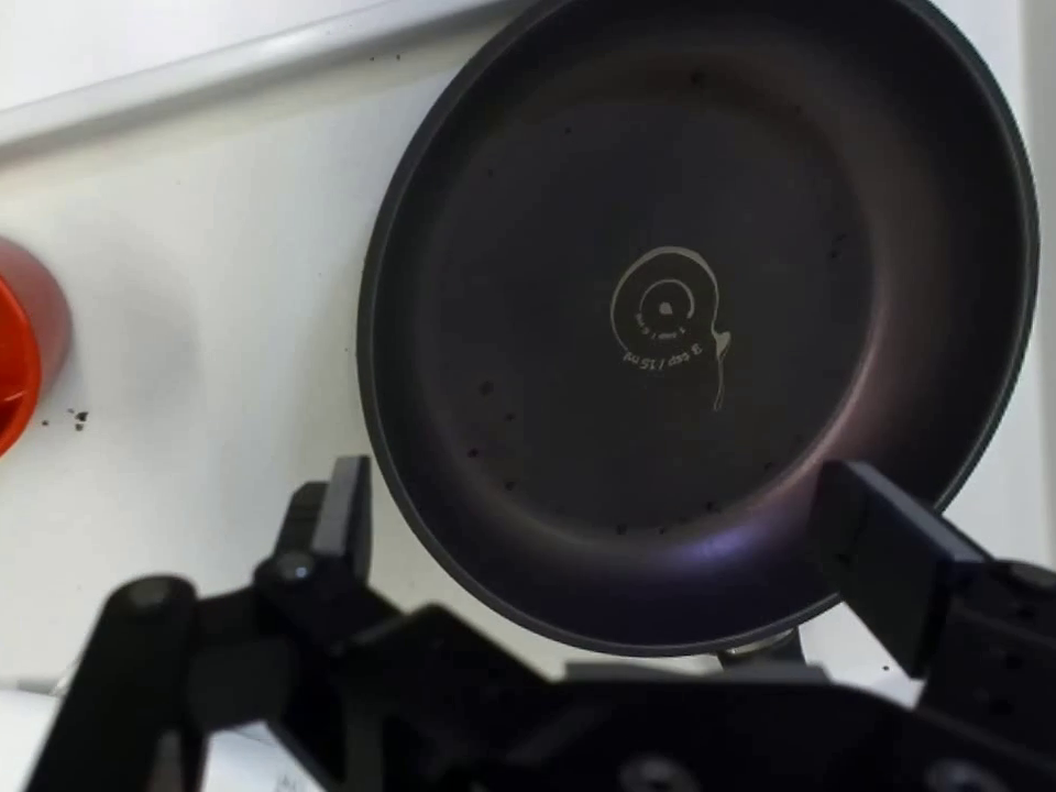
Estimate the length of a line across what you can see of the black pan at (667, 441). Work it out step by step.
Real span ≈ 25.0 cm
Edge pixels: (359, 328), (1030, 328)
Span in pixels = 1030 - 359 = 671 px
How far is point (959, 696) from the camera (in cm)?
8.6
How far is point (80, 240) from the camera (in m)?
0.347
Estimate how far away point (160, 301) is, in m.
0.359
